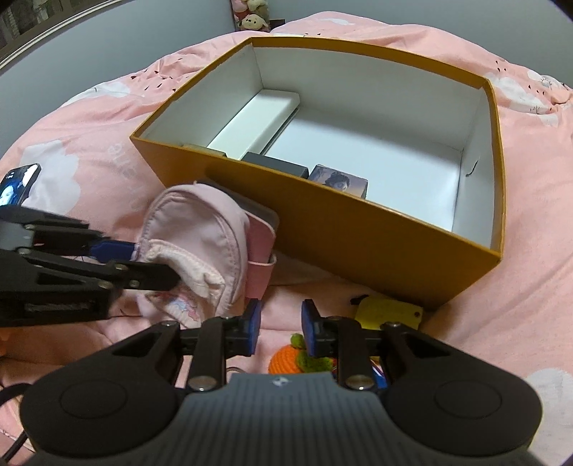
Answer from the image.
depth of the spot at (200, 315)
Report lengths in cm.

17.9 centimeters

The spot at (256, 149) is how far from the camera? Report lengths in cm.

30.5 centimeters

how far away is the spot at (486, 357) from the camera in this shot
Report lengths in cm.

11.2 centimeters

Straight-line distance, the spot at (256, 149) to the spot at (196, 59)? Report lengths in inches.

16.2 inches

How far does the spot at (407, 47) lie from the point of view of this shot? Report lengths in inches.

16.0 inches

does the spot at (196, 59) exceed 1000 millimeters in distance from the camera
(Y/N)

N

